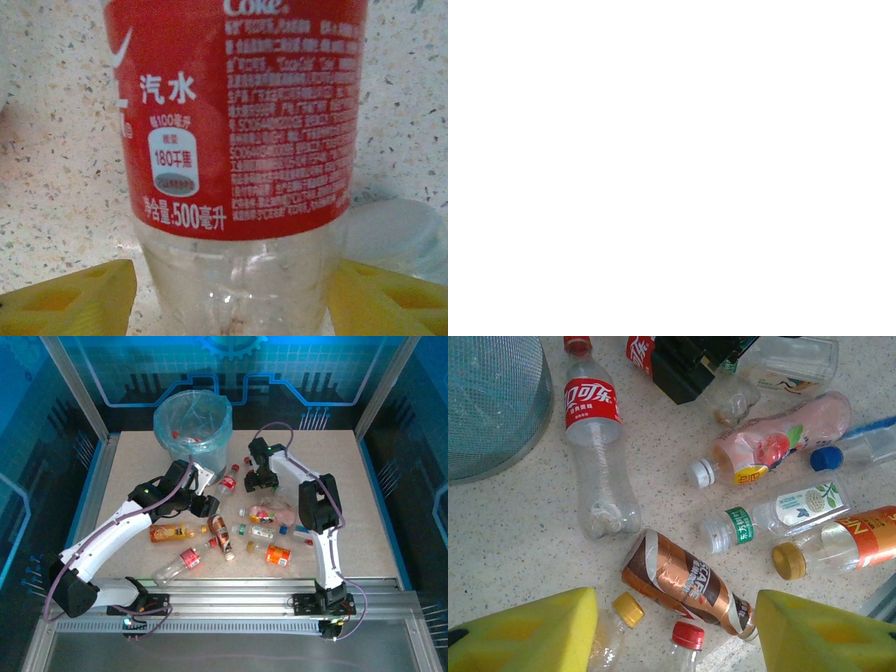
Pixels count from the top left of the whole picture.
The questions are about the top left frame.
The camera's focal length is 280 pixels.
The distance between the lens and point (421, 127) is 106mm.
From where the picture was taken, the empty Coke bottle near (239, 141) is about 58mm away.
Point (414, 272) sits 100mm from the camera.
Measured point to point, point (15, 27) and the empty Coke bottle near (239, 141) are 104mm apart.
The picture puts point (108, 273) at a depth of 77mm.
Looking at point (15, 27) and point (301, 138), what sits nearer the lens is point (301, 138).
